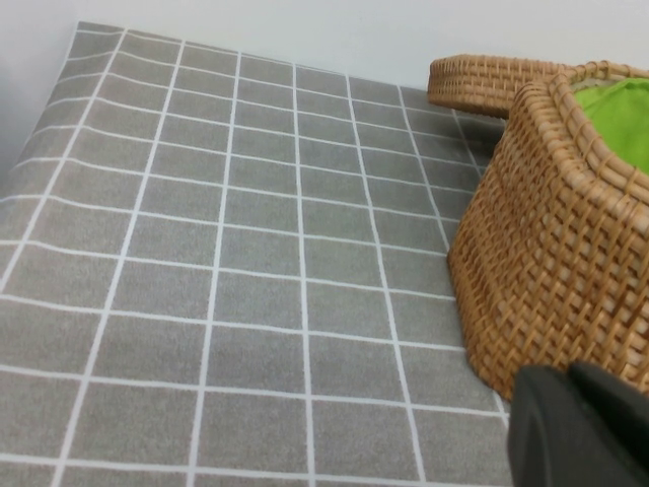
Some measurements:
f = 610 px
Depth reading at the spot at pixel (77,230) (centimetres)? Round it. Digits only.
=> 37
what depth is the spot at pixel (290,118) at
Use centimetres. Round it. Digits only.
=> 55
Does the spot at pixel (302,211) sit beyond the 24 centimetres mark from the camera?
=> Yes.
How far off is the spot at pixel (325,133) from whoever took this picture (centimetres)? Round it. Digits only.
=> 54
If you measured straight from the spot at pixel (325,133) to the spot at pixel (77,230) with a ruler, what would you get (centimetres)? Round it. Digits only.
=> 25
